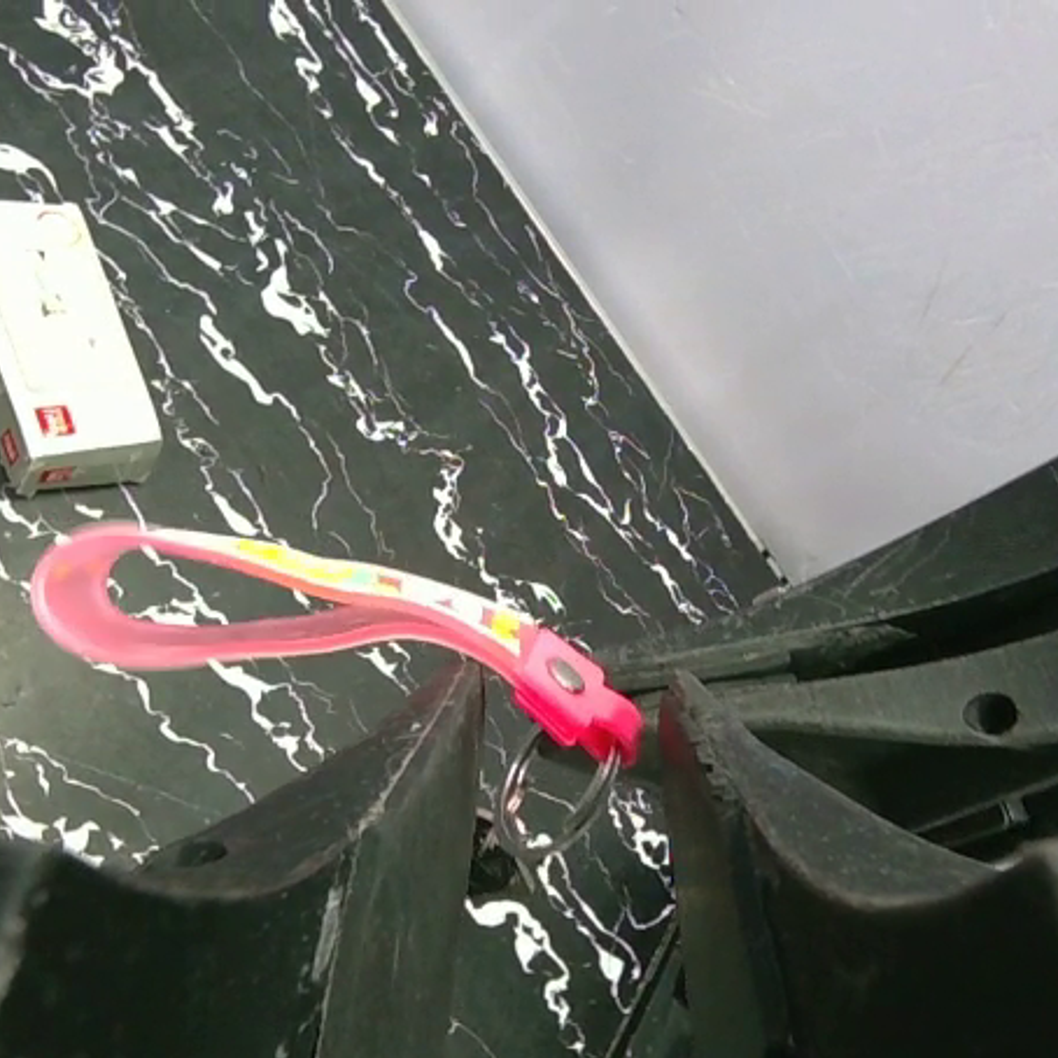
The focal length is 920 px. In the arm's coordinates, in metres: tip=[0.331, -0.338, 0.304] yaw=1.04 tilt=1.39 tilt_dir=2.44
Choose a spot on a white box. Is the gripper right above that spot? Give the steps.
White box: pixel (17, 266)
Spot straight below the gripper: (40, 855)
Error right in the picture: about -0.073 m
Error up in the picture: about 0.215 m
Picture right, in the arm's axes = (cos(yaw), sin(yaw)) = (cos(1.04), sin(1.04)) = (0.506, 0.862)
Picture up, in the arm's axes = (-sin(yaw), cos(yaw)) = (-0.862, 0.506)
Move = error right * picture right + error up * picture up = -0.073 * (0.506, 0.862) + 0.215 * (-0.862, 0.506) = (-0.222, 0.046) m
Target = tip + move = (0.331, -0.338) + (-0.222, 0.046) = (0.109, -0.292) m
Length of the move = sqrt((-0.222)^2 + 0.046^2) = 0.227 m
Lined up (within 0.02 m)? 0.227 >= 0.02, so no
